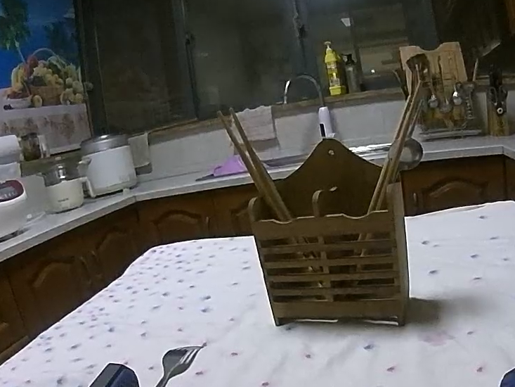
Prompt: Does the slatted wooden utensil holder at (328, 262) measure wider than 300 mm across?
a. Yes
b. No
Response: b

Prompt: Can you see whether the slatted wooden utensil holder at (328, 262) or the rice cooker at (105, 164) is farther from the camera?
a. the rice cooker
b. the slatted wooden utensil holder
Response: a

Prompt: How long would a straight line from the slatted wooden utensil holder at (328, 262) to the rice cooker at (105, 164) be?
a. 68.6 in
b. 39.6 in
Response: a

